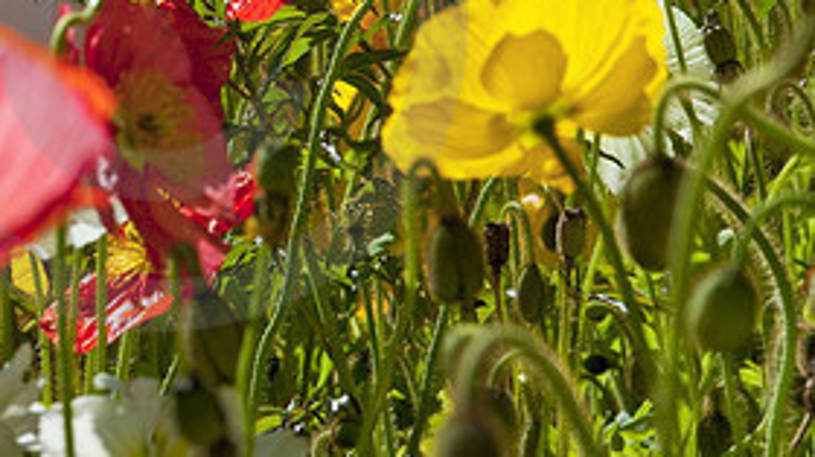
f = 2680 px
the unopened flower bud near (x=650, y=211) - width (cm)	1.2
object length the unopened flower bud near (x=650, y=211) (cm)	2.6
the yellow poppy near (x=528, y=77) / the unopened flower bud near (x=650, y=211) distance (cm)	4.2
